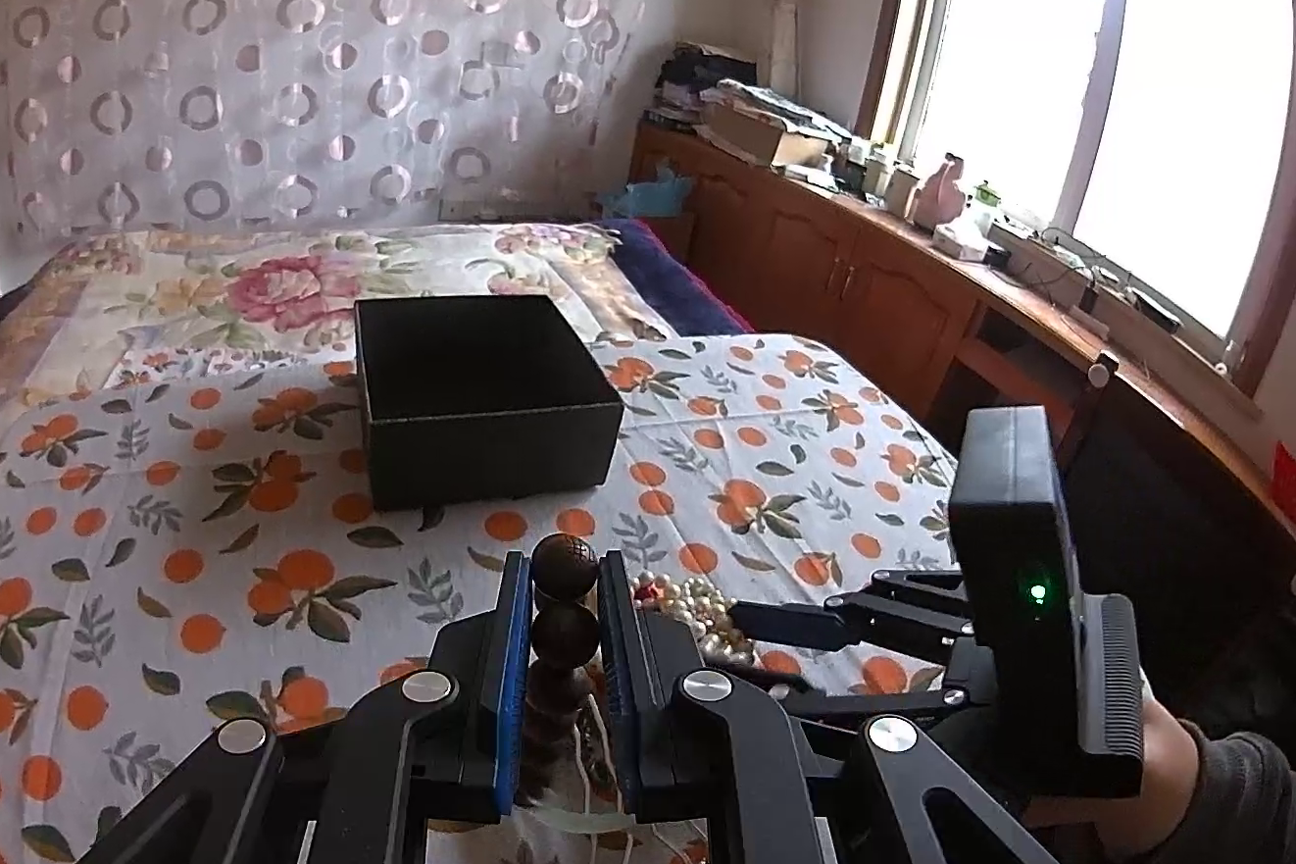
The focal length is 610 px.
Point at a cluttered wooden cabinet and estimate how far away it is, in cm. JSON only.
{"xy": [909, 272], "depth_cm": 127.2}
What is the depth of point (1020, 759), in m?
0.112
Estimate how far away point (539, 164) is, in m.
2.073
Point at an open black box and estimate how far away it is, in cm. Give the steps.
Location: (484, 396)
Edge pixels: (361, 408), (615, 388)
Apparent span = √((615 - 361)² + (408 - 388)²) = 255 px
Physical span ≈ 14.5 cm
Depth = focal length · physical span / apparent span = 610 · 14.5 / 255 = 34.7 cm
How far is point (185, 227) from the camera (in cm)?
168.6
